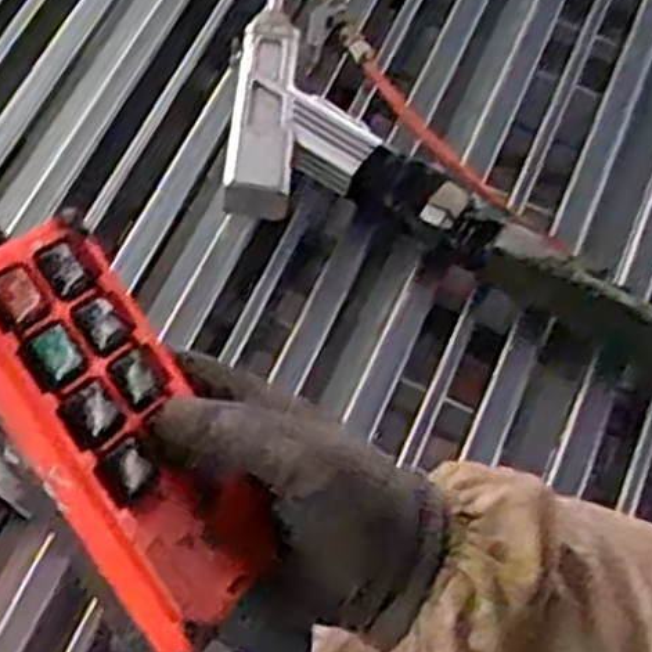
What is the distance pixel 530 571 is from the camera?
15.30 inches

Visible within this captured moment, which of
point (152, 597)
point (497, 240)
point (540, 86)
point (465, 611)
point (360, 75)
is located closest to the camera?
point (152, 597)

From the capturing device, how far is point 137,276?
27.49 inches

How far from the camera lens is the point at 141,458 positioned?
371 mm

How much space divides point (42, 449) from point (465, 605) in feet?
0.558

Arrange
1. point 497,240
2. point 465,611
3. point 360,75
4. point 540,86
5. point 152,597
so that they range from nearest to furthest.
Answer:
point 152,597 < point 465,611 < point 497,240 < point 360,75 < point 540,86

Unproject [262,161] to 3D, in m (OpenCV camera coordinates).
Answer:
(-0.038, -0.099, 0.607)

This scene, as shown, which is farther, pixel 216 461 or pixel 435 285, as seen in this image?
pixel 435 285

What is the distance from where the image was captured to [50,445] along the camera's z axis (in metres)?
0.350

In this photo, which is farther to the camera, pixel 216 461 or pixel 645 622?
pixel 645 622

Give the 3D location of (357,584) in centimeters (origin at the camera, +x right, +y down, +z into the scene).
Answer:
(1.2, 10.0, 40.0)

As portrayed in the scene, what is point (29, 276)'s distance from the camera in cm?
36.0

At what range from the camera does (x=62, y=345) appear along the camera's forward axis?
14.19 inches

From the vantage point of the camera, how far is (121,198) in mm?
887

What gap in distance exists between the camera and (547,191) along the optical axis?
2.569 ft

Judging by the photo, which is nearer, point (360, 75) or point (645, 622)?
point (645, 622)

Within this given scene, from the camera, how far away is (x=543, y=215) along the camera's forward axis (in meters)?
0.727

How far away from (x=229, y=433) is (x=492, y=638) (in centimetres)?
12.5

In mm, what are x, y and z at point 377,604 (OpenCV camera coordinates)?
(20, 108, 402)

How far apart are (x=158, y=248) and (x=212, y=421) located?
1.086ft

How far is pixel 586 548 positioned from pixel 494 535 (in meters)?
0.044

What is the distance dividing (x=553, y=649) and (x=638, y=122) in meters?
0.457

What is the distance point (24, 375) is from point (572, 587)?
9.02 inches
